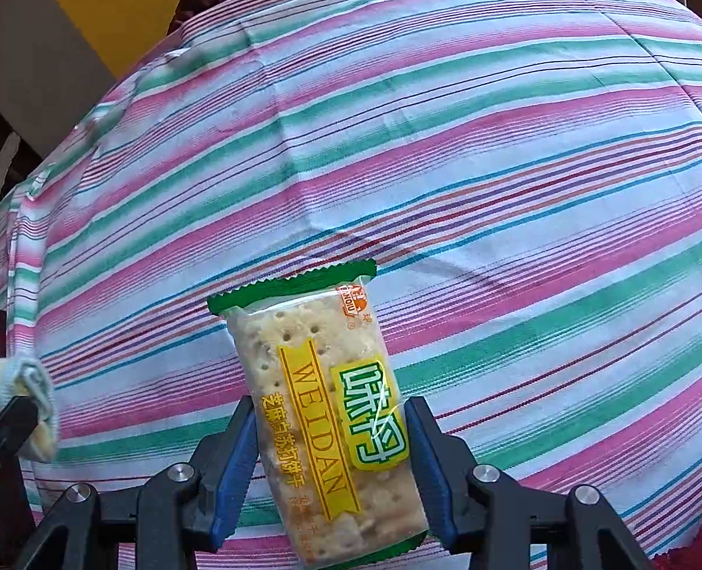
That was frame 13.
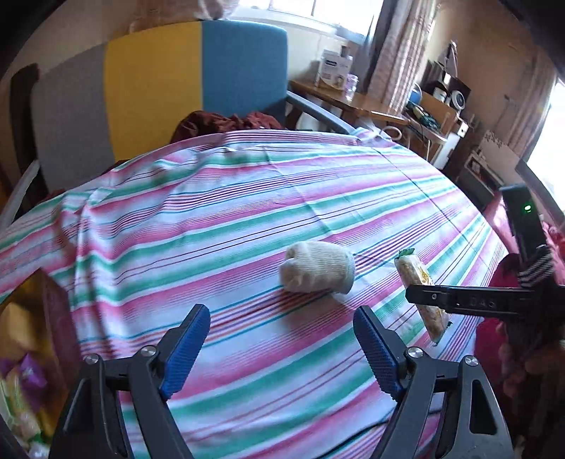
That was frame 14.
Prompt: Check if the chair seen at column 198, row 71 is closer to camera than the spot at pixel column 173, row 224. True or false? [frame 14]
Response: False.

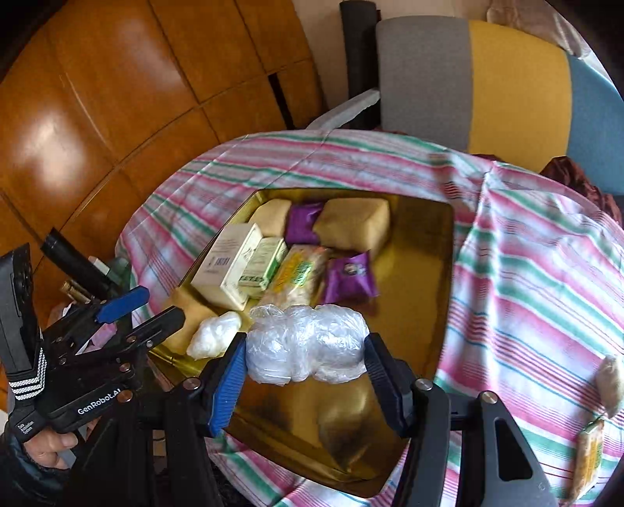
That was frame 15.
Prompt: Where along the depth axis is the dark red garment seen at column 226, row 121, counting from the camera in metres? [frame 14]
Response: 0.504

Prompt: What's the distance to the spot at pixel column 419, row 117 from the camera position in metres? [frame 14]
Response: 1.194

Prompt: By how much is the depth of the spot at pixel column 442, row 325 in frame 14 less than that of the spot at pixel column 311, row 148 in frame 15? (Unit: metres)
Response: 0.314

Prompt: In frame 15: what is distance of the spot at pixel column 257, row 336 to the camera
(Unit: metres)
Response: 0.109

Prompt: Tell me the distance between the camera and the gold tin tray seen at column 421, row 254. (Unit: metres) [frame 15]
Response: 0.252

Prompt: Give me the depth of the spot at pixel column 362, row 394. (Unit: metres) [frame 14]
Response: 0.162

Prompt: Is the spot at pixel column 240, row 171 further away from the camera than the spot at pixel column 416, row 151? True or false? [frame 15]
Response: True.

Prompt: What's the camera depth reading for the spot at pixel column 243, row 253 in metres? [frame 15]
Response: 0.266

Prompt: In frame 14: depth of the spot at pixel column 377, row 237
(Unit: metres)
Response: 0.301

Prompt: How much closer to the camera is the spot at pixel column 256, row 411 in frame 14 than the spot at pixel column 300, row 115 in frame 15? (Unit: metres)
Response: 0.910

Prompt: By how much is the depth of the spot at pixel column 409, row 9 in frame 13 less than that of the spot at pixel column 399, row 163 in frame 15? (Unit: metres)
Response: 0.121

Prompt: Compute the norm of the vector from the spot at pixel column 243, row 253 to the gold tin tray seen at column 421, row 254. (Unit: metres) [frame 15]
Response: 0.203

